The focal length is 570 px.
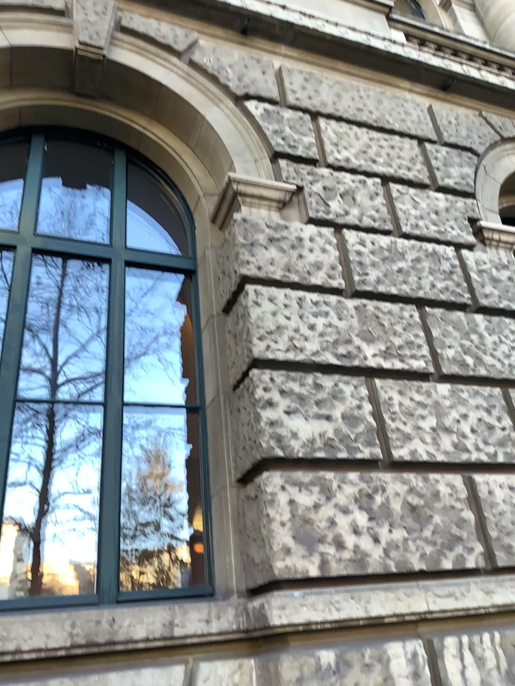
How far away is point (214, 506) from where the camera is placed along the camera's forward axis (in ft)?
9.34

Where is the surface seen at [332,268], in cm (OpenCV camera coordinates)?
(45, -40, 333)

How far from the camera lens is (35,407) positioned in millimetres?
3008

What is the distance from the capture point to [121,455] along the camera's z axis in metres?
2.99

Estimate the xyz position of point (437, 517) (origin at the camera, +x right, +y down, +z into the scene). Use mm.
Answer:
(863, 865, 2721)

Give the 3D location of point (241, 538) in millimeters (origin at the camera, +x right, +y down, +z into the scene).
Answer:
(-69, 943, 2650)

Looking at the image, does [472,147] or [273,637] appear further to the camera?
[472,147]

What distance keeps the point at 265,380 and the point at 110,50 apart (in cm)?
245

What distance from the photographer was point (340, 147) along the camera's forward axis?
398 centimetres

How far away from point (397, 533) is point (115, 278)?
85.1 inches

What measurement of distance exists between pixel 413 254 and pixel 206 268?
1317mm

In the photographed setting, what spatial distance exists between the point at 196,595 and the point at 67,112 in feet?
10.1

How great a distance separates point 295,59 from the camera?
4.36 m

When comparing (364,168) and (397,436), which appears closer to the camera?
(397,436)

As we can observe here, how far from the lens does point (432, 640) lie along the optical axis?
95.2 inches

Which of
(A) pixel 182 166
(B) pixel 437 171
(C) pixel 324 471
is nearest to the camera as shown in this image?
(C) pixel 324 471

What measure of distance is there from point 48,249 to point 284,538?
2.24 m

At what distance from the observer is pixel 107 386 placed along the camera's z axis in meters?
3.12

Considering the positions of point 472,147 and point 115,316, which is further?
point 472,147

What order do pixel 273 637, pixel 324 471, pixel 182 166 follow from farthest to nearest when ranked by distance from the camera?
pixel 182 166
pixel 324 471
pixel 273 637

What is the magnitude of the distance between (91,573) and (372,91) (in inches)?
156

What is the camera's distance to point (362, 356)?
3055 millimetres

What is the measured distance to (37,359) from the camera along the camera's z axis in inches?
123
